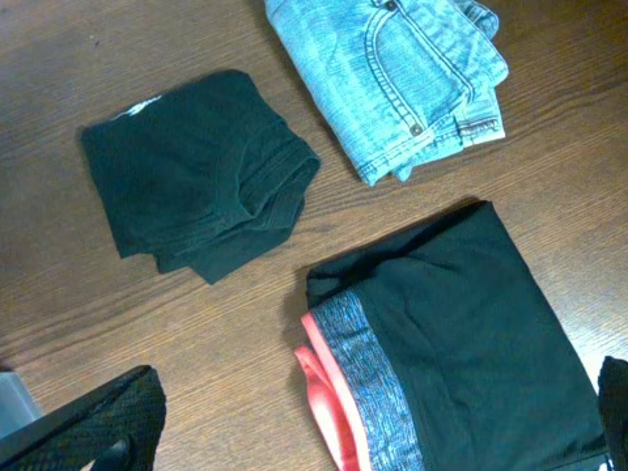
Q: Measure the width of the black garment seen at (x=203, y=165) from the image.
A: 0.164 m.
